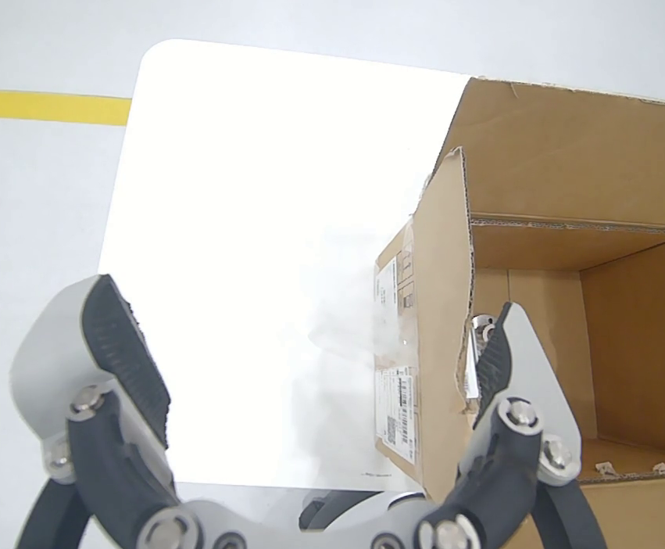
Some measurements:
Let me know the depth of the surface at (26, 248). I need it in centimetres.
101.6 cm.

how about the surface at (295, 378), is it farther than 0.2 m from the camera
Yes.

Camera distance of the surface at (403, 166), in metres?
0.540 m.

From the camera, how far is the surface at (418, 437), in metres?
0.295 m.

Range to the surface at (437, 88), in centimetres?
57.8 cm.

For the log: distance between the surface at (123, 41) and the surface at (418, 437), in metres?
1.531 m.

